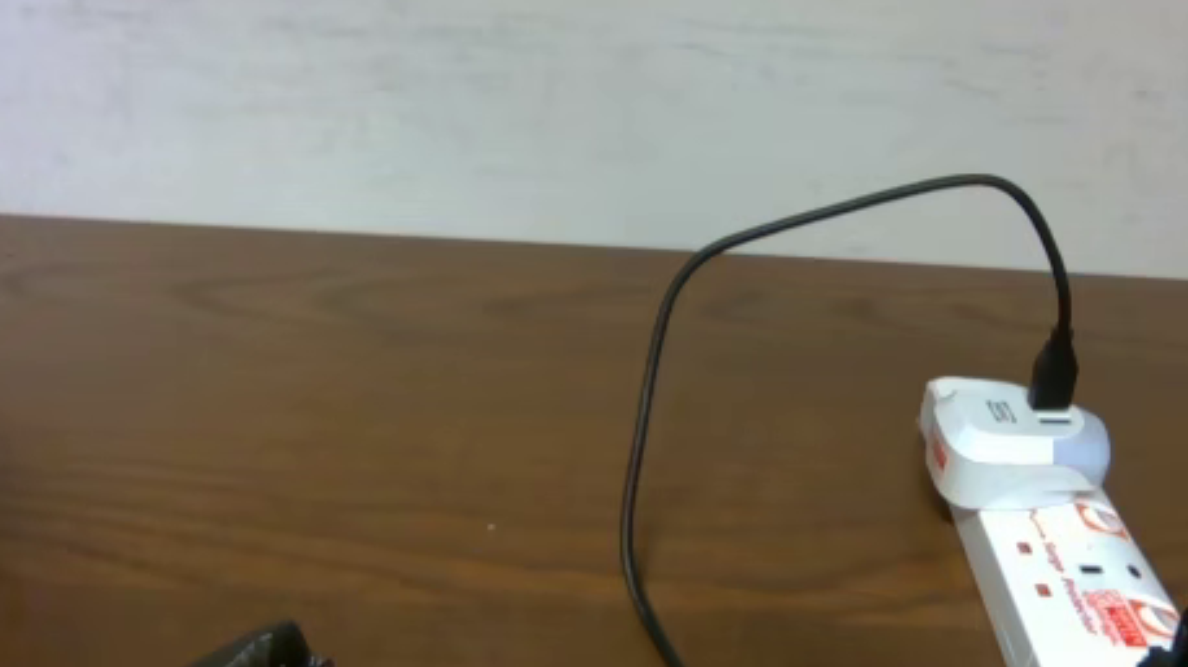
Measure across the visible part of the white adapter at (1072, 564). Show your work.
Real size ≈ 6.4 cm
Opposite edges: (984, 598), (1132, 541)
Size in the image = sqrt((1132 - 984)^2 + (598 - 541)^2) = 159 px
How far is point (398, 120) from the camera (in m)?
0.567
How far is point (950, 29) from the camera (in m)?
0.537
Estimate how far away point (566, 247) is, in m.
0.601
